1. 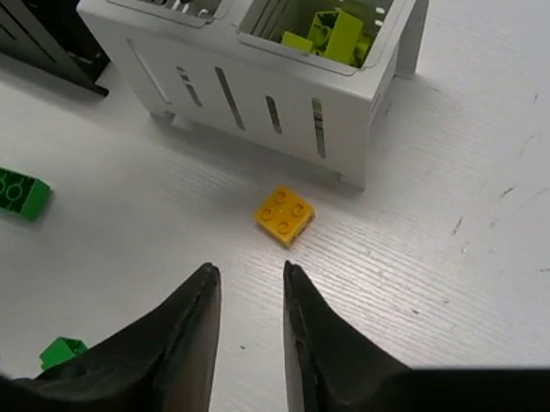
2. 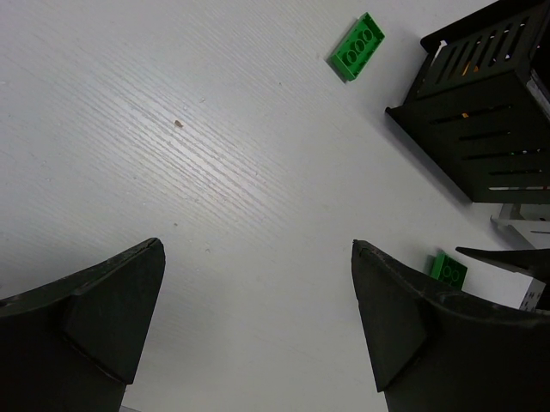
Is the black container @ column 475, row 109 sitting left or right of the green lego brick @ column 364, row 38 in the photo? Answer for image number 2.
right
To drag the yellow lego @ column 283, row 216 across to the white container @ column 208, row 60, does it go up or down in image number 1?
up
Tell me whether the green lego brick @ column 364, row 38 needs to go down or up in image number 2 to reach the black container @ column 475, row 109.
down
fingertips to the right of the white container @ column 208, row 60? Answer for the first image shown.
yep
